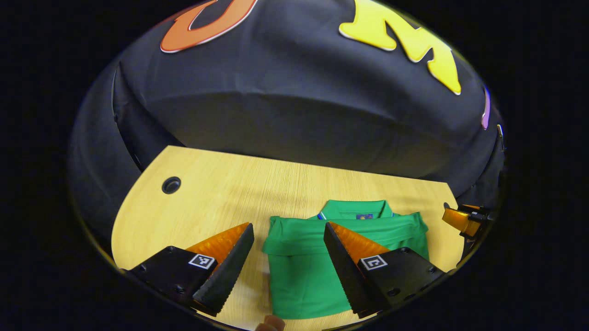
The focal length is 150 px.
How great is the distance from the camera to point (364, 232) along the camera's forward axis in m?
0.212

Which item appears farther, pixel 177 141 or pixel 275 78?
pixel 177 141

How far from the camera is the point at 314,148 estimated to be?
0.304 meters

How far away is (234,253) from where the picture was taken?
0.085 metres

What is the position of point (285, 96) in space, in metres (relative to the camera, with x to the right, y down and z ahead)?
(-0.012, -0.133, 0.215)

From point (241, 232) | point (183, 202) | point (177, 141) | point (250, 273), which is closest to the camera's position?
point (241, 232)

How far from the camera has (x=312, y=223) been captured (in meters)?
0.227

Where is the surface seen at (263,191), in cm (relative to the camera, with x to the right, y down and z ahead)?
(-5.7, 5.2, 27.9)

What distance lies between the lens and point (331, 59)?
15.7 centimetres

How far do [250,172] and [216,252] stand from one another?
239 millimetres

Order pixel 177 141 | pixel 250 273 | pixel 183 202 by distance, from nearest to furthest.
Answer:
1. pixel 250 273
2. pixel 183 202
3. pixel 177 141

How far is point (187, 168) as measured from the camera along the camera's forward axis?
0.289m

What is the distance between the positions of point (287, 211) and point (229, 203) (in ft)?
0.359

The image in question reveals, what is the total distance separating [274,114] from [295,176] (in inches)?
6.01

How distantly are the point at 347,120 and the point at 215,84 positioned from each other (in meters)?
0.250

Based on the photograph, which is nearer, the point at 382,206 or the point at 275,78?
the point at 275,78

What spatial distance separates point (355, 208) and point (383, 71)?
29.4 cm

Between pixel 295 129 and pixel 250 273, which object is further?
pixel 295 129

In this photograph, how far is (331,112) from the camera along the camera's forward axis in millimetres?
232

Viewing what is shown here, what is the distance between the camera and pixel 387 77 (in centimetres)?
15.9

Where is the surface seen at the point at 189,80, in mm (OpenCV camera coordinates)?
(-199, -191, 179)

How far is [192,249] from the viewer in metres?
0.074

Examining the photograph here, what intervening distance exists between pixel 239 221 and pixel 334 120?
0.264m
